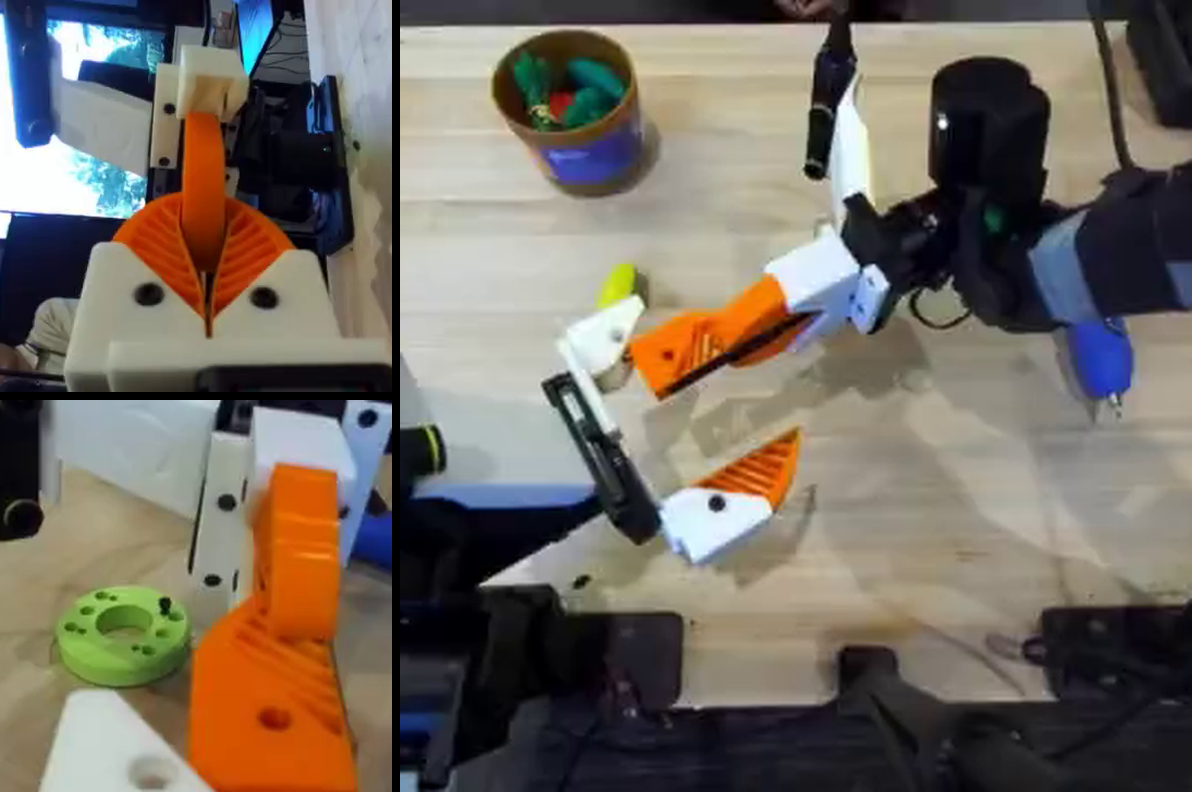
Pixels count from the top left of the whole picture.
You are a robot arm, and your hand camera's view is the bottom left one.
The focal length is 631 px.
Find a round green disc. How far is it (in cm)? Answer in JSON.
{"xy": [124, 633], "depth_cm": 44.3}
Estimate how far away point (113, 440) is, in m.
0.29
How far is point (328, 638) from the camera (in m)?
0.18
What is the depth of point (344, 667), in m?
0.43
